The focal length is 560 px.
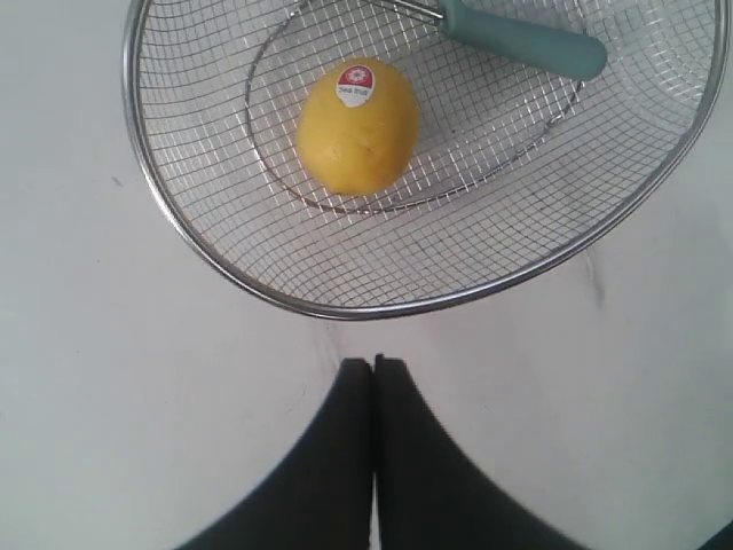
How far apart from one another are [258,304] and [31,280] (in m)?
0.108

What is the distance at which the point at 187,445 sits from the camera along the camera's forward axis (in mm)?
300

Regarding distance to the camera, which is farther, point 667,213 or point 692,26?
point 667,213

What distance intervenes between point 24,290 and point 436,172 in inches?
8.64

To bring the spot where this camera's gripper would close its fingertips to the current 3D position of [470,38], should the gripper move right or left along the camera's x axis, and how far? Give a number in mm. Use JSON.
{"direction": "right", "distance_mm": 54}

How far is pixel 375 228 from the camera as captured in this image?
319 mm

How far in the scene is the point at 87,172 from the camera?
0.277 metres

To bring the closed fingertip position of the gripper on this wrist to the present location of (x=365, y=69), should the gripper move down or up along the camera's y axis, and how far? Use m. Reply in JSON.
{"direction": "up", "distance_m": 0.111}

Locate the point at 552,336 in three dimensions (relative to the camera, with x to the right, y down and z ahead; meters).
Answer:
(0.120, 0.055, 0.361)

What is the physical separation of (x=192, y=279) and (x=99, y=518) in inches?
5.08

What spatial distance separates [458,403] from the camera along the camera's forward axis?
345 mm

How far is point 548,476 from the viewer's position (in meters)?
0.368

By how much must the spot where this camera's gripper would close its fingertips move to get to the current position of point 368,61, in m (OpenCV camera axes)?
(0.000, -0.116, 0.134)

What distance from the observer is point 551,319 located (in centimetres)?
36.1

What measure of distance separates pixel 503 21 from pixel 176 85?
0.172 m

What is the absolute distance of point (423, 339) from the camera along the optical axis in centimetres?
33.5

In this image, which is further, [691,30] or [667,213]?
[667,213]

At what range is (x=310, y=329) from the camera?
31.6cm

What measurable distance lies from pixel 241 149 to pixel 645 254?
271 millimetres

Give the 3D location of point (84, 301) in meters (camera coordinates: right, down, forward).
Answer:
(-0.138, 0.026, 0.280)

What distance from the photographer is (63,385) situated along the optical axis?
28.0 centimetres

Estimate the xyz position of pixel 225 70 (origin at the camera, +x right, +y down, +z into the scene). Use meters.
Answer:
(-0.070, -0.089, 0.283)

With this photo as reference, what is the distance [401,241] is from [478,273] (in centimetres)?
5.5

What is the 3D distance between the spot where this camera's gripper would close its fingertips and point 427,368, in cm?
22.4
